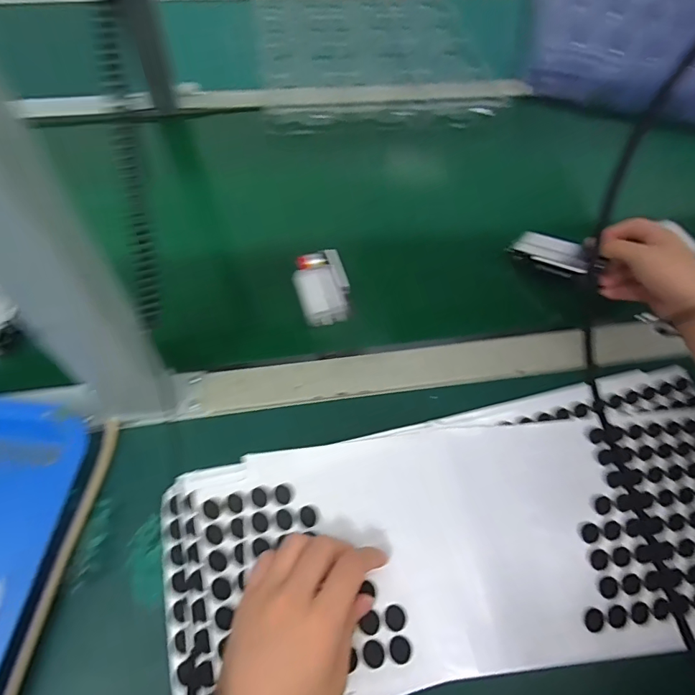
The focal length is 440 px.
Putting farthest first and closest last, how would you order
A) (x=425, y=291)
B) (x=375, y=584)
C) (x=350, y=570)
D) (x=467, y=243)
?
(x=425, y=291)
(x=467, y=243)
(x=375, y=584)
(x=350, y=570)

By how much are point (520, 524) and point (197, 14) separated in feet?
2.699

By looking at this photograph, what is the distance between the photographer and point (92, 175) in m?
0.685

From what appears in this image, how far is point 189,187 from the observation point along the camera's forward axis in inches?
29.56

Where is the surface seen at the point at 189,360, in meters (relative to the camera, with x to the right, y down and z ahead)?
(-0.306, 0.024, 0.858)

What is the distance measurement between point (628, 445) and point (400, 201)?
0.480 m

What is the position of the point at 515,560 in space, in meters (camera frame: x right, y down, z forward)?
(0.116, 0.147, 0.305)

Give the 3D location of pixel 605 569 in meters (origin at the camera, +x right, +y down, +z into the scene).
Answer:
(0.177, 0.153, 0.303)

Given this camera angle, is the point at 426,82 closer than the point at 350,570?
No

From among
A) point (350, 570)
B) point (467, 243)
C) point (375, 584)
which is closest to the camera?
point (350, 570)

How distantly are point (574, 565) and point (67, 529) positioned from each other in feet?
1.163

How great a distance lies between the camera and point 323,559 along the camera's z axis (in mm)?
261

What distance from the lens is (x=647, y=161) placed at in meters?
0.733

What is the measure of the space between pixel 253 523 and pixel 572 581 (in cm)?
22.2

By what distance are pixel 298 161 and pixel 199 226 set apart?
8.39 inches

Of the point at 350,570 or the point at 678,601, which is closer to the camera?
the point at 350,570

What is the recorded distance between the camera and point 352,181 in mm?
721

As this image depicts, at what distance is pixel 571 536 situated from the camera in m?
0.314

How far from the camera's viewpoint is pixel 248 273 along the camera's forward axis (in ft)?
2.739

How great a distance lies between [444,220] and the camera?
64.5 cm

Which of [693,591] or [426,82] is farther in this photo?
[426,82]

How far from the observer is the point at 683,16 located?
2.453 ft

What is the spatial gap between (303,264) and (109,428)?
224 millimetres
